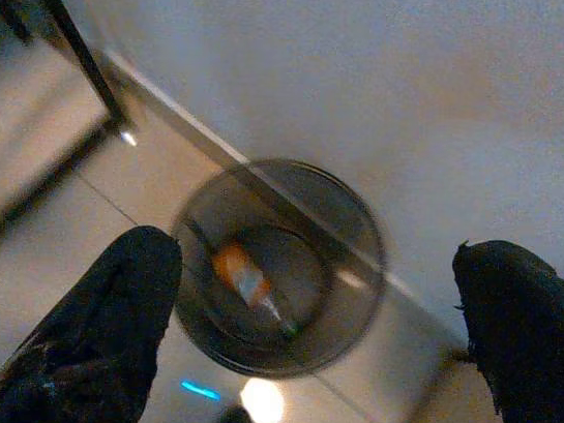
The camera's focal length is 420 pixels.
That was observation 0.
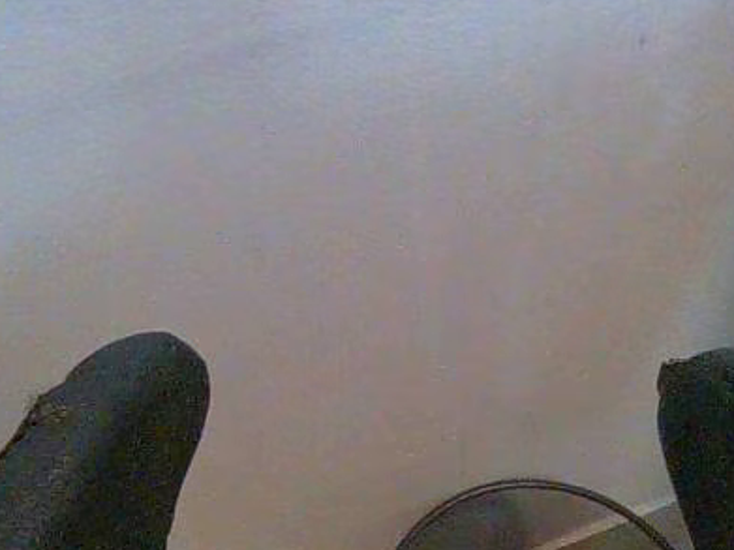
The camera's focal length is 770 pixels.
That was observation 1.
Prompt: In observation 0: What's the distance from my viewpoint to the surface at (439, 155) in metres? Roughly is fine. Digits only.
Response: 0.35

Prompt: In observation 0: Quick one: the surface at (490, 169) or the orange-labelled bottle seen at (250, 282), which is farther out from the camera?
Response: orange-labelled bottle seen at (250, 282)

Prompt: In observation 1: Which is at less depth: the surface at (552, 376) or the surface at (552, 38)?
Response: surface at (552, 38)

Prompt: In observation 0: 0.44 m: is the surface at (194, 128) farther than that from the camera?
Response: yep

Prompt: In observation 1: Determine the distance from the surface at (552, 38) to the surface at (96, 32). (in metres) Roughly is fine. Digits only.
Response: 0.23

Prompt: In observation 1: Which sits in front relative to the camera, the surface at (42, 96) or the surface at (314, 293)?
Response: surface at (42, 96)

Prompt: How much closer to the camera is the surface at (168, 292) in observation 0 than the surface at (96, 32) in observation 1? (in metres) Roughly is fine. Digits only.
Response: 0.24

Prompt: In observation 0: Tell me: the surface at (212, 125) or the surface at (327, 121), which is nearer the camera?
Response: surface at (327, 121)

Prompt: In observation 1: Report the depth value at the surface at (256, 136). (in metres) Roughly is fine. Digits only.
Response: 0.39

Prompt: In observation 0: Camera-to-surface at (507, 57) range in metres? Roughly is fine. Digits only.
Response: 0.25

